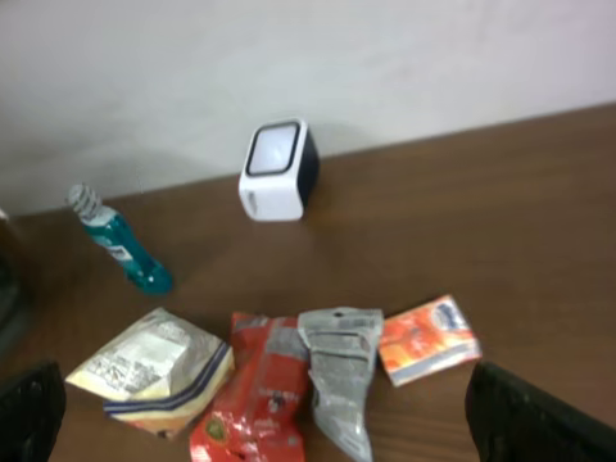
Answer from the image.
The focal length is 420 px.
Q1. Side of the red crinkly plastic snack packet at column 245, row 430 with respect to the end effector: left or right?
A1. left

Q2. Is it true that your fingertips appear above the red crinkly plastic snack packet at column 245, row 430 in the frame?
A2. yes

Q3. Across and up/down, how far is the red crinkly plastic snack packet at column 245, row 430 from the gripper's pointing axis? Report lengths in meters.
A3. 0.015 m to the left, then 0.212 m down

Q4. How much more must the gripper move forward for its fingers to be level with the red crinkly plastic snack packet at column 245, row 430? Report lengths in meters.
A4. 0.162 m

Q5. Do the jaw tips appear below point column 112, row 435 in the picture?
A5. no

